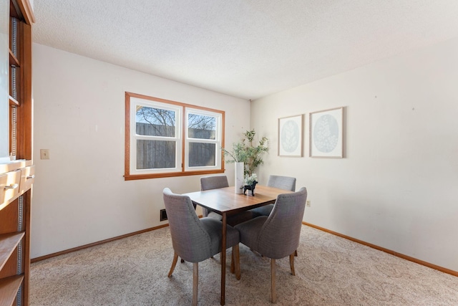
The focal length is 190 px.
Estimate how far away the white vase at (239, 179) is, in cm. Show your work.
Edges: (239, 162), (239, 194)
Actual size: about 39.0 cm
Apparent size = 194 - 162 = 32 px
Distance from the camera = focal length * actual size / apparent size = 190 * 39.0 / 32 = 231.6 cm
